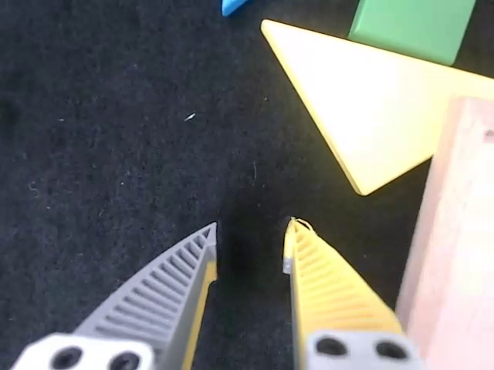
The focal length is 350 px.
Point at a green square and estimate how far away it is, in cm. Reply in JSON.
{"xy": [419, 28], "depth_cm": 11.3}
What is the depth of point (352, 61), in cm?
11.5
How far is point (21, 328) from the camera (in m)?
0.137
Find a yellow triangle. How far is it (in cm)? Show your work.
Pixel: (376, 103)
Opposite edges: (347, 176), (380, 50)
Apparent size = sqrt((380 - 347)^2 + (176 - 50)^2) = 130 px
Physical size ≈ 4.2 cm
Distance = focal length * physical size / apparent size = 350 * 4.2 / 130 = 11.3 cm
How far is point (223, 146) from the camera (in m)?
0.128
